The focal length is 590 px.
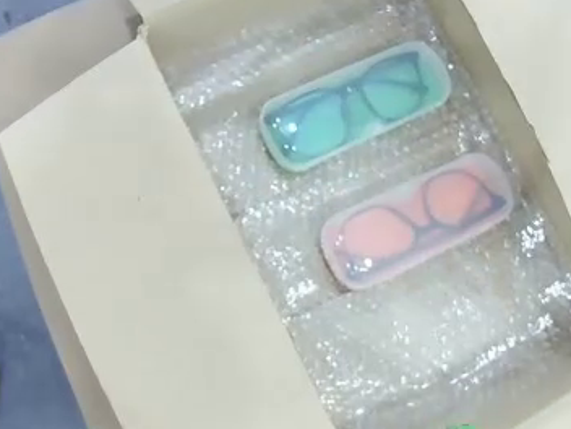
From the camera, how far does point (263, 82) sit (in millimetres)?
492

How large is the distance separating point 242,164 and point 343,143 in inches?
3.25

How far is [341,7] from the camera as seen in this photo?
0.514 m

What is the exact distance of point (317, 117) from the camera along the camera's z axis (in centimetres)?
46.5

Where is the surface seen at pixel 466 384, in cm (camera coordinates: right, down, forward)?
(15.0, 13.7, 45.5)

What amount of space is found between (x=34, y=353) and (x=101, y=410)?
0.941m

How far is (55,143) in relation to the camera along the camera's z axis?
37.8 centimetres

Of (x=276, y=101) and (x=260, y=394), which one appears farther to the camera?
(x=276, y=101)

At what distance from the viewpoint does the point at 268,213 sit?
1.538 feet

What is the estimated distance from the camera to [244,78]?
491 millimetres

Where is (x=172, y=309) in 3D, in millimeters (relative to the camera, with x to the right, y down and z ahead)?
(-70, 58, 357)

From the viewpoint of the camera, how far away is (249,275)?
1.191 ft

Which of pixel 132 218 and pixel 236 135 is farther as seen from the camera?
pixel 236 135

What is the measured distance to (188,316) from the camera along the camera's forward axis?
0.357 metres

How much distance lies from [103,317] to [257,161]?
187mm

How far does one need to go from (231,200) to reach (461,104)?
21.9 centimetres

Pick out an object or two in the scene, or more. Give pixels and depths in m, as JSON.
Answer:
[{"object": "mint-green case", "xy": [359, 108], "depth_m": 0.471}]
